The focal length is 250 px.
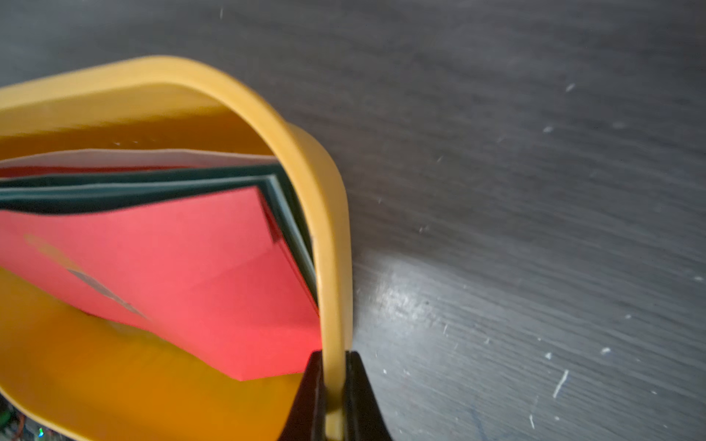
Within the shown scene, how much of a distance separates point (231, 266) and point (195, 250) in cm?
1.2

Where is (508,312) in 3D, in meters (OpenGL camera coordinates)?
(0.074, -0.041, -0.121)

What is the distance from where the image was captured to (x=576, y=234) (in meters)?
0.106

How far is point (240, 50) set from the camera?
12.1cm

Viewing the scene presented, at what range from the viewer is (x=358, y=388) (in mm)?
74

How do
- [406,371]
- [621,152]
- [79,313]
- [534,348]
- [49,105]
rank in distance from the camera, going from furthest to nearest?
[79,313] > [406,371] > [534,348] > [621,152] > [49,105]

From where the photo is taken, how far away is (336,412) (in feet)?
0.242

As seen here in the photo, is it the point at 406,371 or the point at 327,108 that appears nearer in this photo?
the point at 327,108

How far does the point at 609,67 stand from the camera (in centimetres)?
9.0

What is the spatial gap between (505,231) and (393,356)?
0.088 metres

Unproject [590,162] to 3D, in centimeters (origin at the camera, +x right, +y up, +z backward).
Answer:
(9.0, 2.1, -9.8)

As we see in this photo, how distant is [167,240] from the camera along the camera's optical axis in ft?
0.251

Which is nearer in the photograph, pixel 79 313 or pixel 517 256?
pixel 517 256

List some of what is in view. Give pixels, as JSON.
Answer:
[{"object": "pale pink envelope", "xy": [134, 156]}]

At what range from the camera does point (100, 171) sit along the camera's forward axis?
86 mm

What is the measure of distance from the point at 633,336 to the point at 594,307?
1.9 cm

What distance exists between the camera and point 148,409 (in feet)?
0.467

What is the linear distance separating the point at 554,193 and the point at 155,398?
0.236 m
